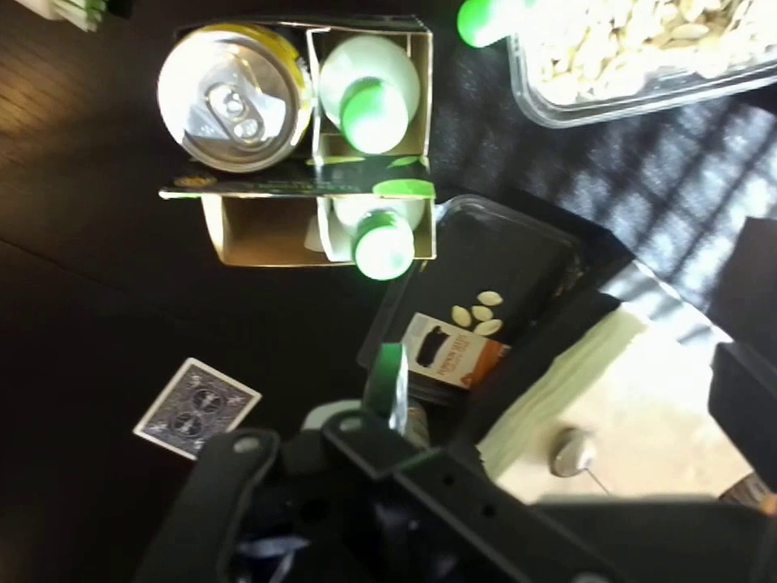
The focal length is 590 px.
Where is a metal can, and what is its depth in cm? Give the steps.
Pixel: (236, 94)
Endpoints: (158, 97), (312, 97)
Size in the image = 312 - 158 = 154 px
Real size ≈ 5.8 cm
Depth = focal length * real size / size in the image = 590 * 5.8 / 154 = 22.2 cm
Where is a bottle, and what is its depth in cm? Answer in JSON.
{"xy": [380, 102], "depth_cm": 22.8}
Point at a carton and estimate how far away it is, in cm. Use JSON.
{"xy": [272, 225], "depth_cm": 30.7}
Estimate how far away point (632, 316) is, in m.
0.430
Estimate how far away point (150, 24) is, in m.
0.356
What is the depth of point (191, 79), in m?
0.225
